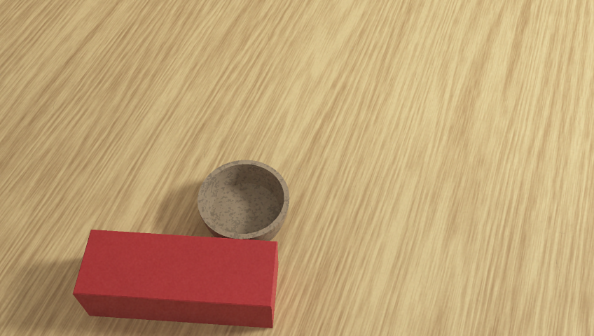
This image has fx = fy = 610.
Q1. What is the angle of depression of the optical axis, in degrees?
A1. 56°

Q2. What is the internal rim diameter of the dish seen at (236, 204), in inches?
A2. 2.9 in

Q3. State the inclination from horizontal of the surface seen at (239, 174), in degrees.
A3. 81°

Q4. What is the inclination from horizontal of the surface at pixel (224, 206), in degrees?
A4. 0°

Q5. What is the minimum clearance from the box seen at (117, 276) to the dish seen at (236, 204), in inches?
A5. 0.4 in

